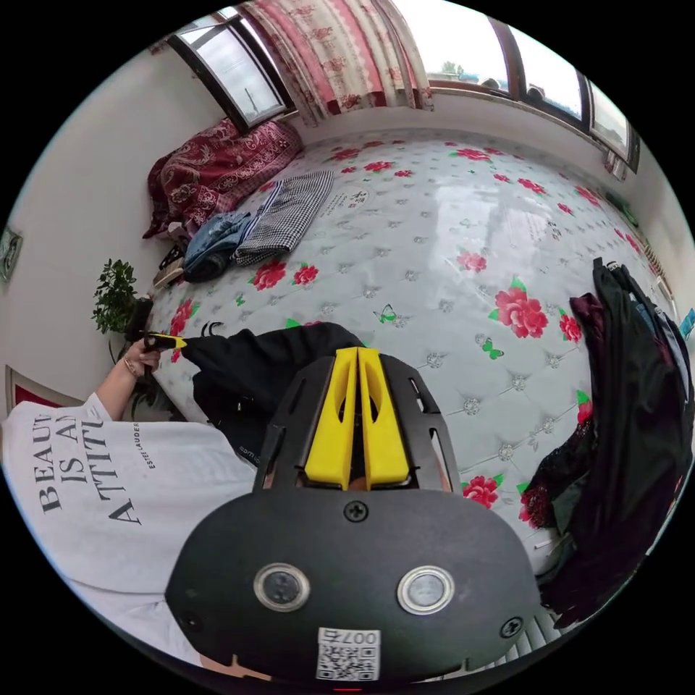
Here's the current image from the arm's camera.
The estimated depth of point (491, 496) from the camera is 10.4 inches.
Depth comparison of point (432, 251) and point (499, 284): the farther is point (432, 251).
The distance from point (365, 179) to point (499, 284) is 27.8 inches.
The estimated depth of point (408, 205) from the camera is 21.2 inches.
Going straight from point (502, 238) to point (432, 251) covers 9.0 inches.
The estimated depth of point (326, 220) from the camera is 24.4 inches.
